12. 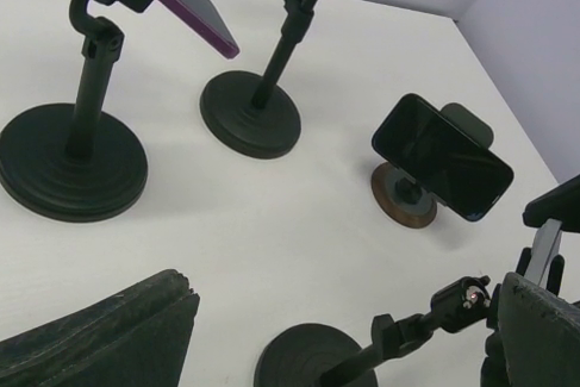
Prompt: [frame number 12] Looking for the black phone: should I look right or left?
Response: right

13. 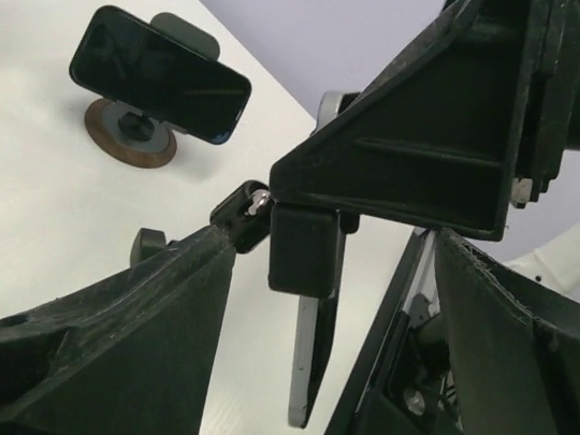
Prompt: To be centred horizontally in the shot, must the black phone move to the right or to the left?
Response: right

